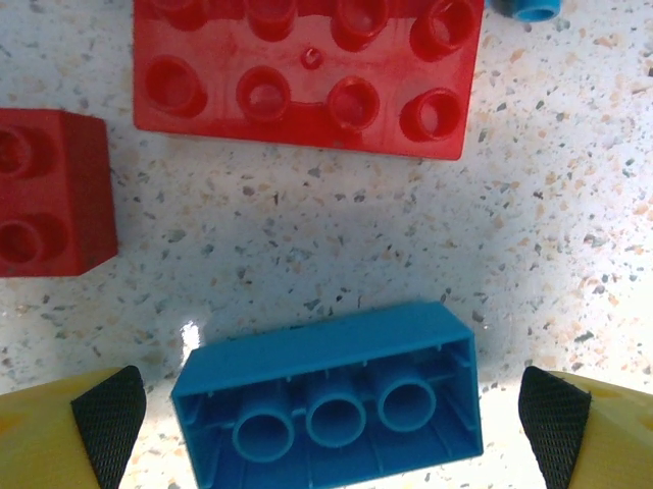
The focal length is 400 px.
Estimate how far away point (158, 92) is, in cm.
7.1
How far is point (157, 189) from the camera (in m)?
0.093
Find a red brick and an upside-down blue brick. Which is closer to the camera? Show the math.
Red brick: at (307, 71), depth ≈ 7.3 cm
Upside-down blue brick: at (327, 402), depth ≈ 9.3 cm
Compare the depths: 7.3 < 9.3
Closer to the camera: red brick
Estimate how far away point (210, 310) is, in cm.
10.0
